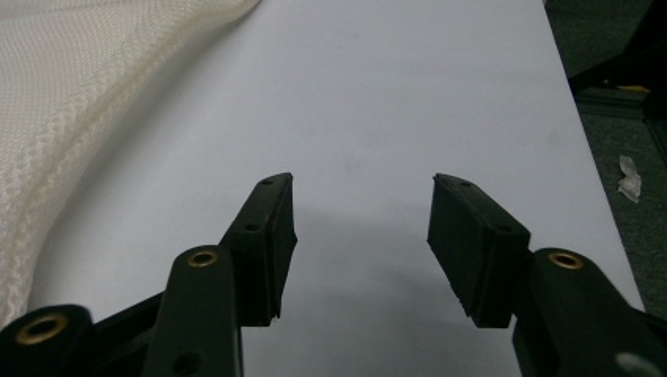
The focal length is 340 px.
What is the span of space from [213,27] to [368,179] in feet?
0.504

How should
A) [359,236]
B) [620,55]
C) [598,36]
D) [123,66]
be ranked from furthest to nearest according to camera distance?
[598,36] → [620,55] → [123,66] → [359,236]

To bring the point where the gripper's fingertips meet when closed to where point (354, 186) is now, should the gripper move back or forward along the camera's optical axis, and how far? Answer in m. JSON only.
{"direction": "forward", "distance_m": 0.037}

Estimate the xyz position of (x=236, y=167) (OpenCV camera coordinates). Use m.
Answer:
(-0.045, -0.010, 0.160)

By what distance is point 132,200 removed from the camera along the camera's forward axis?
0.151 metres

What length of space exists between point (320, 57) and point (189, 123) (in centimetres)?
8.7

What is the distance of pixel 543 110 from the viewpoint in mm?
170

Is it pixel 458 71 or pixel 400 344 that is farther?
pixel 458 71

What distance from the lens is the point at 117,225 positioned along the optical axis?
144 millimetres

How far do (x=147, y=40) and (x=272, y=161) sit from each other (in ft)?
0.347

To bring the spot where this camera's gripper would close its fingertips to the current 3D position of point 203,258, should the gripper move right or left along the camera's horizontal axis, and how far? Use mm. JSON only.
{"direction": "left", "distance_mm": 36}

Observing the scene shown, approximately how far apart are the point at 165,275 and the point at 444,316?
0.102m

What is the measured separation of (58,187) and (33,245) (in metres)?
0.026

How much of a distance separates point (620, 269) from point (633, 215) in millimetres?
1051

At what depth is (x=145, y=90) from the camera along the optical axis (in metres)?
0.185

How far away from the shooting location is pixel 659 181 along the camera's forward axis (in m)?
0.966

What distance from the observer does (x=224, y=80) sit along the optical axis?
20.0 cm

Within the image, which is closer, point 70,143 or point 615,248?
point 615,248

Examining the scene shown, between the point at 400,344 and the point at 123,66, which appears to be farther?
the point at 123,66

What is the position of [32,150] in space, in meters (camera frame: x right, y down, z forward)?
(-0.125, -0.016, 0.141)

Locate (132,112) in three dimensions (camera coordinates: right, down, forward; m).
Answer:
(-0.108, -0.041, 0.183)

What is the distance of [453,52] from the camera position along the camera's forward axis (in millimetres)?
205

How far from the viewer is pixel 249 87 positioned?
0.641 ft

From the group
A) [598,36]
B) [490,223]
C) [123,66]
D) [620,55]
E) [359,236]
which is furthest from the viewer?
[598,36]

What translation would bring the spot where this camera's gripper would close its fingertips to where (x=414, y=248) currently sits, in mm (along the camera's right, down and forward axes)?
(22, 17, 17)

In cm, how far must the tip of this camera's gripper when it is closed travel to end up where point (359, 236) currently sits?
2.5

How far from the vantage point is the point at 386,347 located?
0.359 feet
